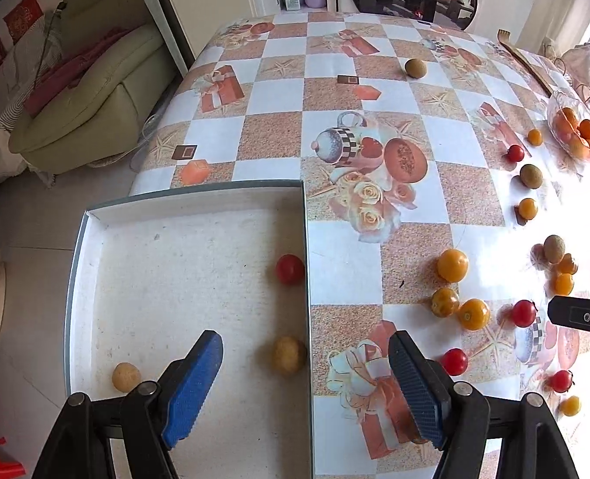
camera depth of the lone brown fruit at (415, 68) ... 26 centimetres
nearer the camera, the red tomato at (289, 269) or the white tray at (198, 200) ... the red tomato
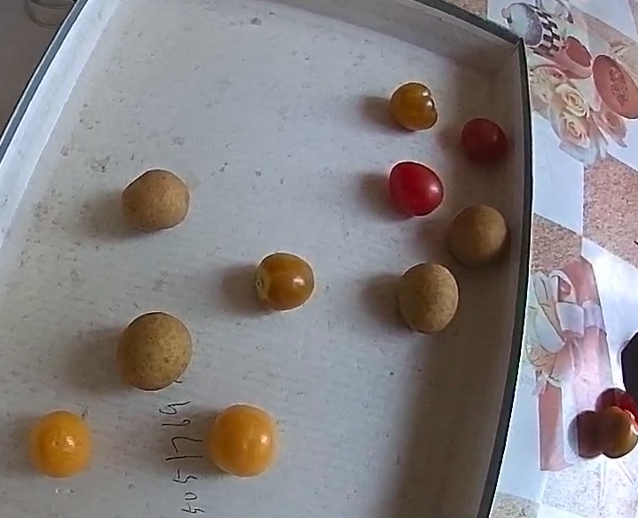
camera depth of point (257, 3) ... 27 centimetres
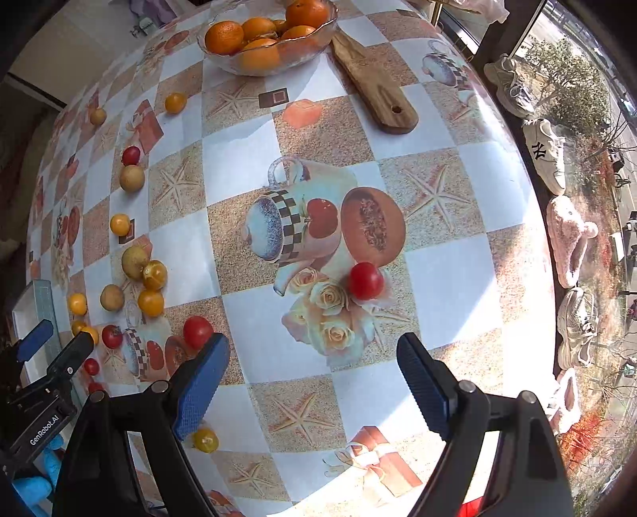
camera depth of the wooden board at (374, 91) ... 15 centimetres
